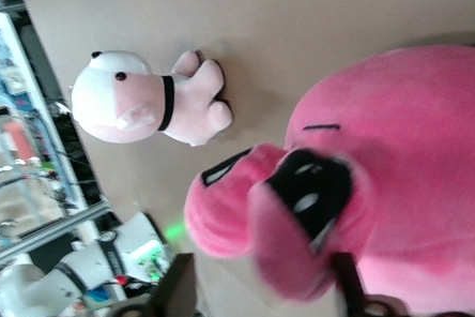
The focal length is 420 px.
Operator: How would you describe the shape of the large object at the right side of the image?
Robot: It has a bulky, rounded shape with smoothly curved edges.
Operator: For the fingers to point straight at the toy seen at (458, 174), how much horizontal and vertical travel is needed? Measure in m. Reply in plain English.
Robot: Move the gripper 0.080 m to the right and 0.037 m up.
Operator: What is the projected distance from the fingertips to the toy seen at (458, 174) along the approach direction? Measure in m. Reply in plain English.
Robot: 0.009 m in the pointing direction.
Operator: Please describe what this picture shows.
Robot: The picture shows a small pale pink plush animal with a black band around its neck and a large bright pink plush item on a beige-brown surface, with part of a white robotic arm and other equipment visible at the left.
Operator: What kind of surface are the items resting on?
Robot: They are on a plain, flat, beige-brown surface.
